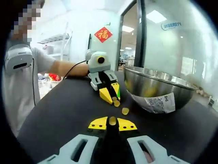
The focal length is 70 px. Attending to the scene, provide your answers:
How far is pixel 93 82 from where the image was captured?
21.5 centimetres

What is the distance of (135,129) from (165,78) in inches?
7.57

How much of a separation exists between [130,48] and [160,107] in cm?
198.4

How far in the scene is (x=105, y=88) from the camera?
195 mm

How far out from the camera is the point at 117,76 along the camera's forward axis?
460mm

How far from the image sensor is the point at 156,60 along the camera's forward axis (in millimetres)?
599

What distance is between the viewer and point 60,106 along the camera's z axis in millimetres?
131

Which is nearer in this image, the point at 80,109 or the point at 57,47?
the point at 80,109

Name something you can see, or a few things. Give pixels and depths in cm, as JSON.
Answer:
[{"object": "yellow candy", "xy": [112, 120], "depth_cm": 10.6}]

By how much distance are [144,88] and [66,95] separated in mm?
200

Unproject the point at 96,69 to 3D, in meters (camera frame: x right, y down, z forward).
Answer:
(-0.053, -0.049, 0.249)

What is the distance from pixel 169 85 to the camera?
6.9 cm

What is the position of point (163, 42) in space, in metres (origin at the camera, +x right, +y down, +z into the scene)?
(0.481, -0.378, 0.458)

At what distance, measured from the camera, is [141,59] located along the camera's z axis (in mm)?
817

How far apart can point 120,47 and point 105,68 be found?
5.336 feet

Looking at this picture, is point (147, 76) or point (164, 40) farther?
point (164, 40)

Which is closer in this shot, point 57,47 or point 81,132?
point 81,132

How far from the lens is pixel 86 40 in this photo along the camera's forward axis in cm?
152.0
